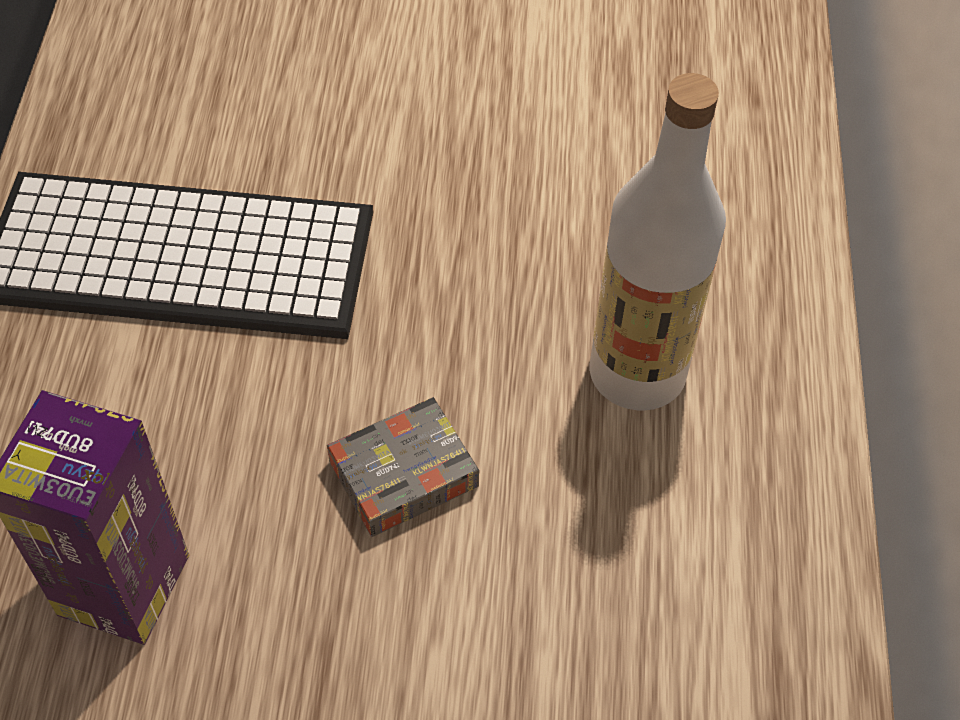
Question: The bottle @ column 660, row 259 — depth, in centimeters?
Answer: 90.8

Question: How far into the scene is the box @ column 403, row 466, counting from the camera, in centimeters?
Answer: 100.1

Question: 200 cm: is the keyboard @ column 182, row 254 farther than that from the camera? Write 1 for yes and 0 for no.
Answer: 0

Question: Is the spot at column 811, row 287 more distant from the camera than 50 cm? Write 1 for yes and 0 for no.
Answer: 1

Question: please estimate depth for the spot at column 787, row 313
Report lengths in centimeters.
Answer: 111.5

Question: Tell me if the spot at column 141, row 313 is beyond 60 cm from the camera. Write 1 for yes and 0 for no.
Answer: 1

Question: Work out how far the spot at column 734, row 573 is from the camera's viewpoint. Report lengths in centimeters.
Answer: 98.6

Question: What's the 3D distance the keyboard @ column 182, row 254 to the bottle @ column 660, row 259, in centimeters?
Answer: 41.4

